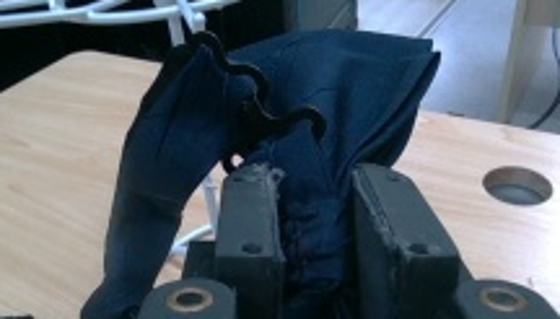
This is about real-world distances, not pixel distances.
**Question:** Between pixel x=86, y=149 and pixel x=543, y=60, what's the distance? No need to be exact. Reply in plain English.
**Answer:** The distance separating pixel x=86, y=149 and pixel x=543, y=60 is roughly 162 centimeters.

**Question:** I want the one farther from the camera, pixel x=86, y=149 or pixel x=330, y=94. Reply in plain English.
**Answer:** Between pixel x=86, y=149 and pixel x=330, y=94, the one lying at greater depth is pixel x=86, y=149.

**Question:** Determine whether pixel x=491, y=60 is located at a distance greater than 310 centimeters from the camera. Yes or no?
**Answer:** no

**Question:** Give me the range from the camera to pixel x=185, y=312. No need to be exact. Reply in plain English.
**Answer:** The distance between the lens and pixel x=185, y=312 is 7 centimeters.

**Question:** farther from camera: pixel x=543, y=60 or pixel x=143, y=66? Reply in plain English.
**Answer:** From the camera's viewpoint, the farther of pixel x=543, y=60 and pixel x=143, y=66 is pixel x=543, y=60.

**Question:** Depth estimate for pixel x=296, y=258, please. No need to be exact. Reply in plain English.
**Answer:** From where the picture was taken, pixel x=296, y=258 is about 10 centimeters away.

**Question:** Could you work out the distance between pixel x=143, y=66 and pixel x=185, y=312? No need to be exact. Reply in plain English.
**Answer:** As the crow flies, pixel x=143, y=66 to pixel x=185, y=312 is 63 centimeters.

